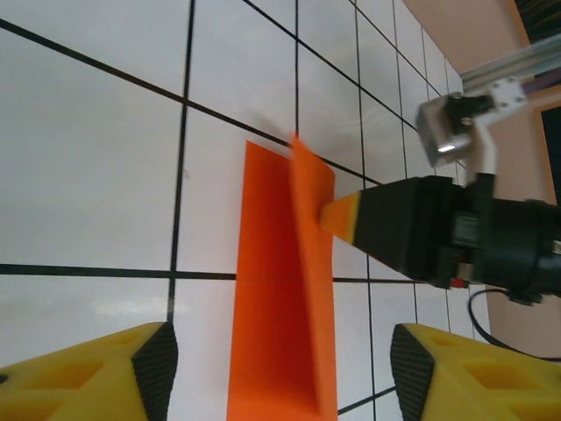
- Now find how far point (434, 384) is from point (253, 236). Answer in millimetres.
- about 166 mm
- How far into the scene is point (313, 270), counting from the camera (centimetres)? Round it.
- about 24 cm
